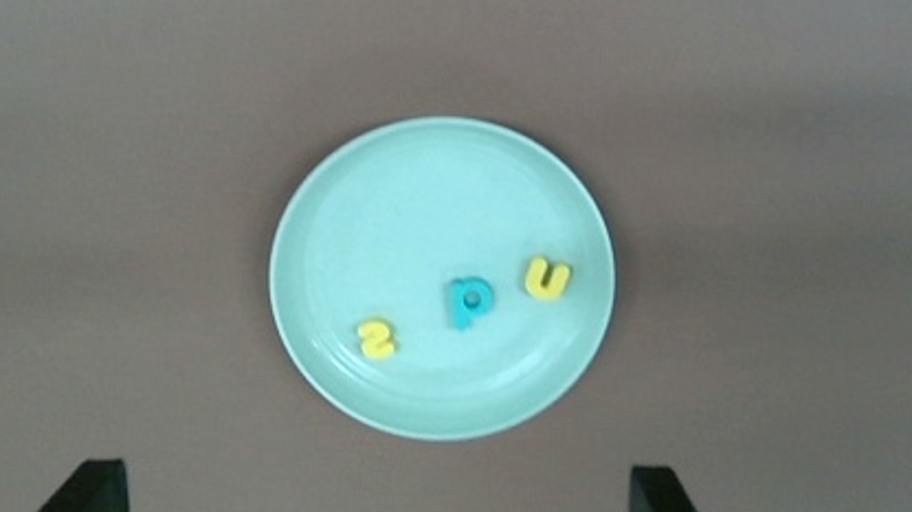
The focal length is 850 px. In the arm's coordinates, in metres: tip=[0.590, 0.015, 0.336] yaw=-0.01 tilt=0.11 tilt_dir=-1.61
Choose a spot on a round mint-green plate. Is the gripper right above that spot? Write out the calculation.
Round mint-green plate: pixel (420, 205)
Spot straight below the gripper: (419, 148)
Offset right in the picture: about -0.001 m
Offset up in the picture: about -0.035 m
Picture right, in the arm's axes = (cos(yaw), sin(yaw)) = (cos(-0.01), sin(-0.01)) = (1.000, -0.010)
Picture up, in the arm's axes = (-sin(yaw), cos(yaw)) = (0.010, 1.000)
Move = offset right * picture right + offset up * picture up = -0.001 * (1.000, -0.010) + (-0.035) * (0.010, 1.000) = (-0.001, -0.035) m
Goal = tip + move = (0.590, 0.015) + (-0.001, -0.035) = (0.589, -0.020) m
Distance to move = sqrt((-0.001)^2 + (-0.035)^2) = 0.035 m
Lined up (within 0.02 m)? 0.035 >= 0.02, so no
